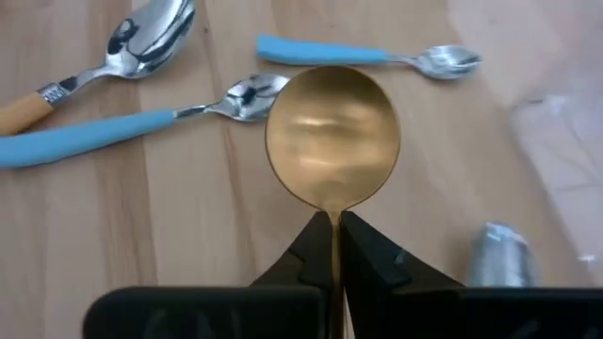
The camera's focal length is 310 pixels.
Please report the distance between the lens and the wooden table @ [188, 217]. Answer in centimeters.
15.6 cm

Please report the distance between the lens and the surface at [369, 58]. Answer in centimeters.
20.4 cm

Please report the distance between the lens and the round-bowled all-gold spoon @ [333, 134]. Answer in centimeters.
11.3 cm

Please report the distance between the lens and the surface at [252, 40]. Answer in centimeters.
20.3 cm

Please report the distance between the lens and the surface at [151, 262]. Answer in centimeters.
14.6 cm

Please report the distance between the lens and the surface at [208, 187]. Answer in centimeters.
16.3 cm

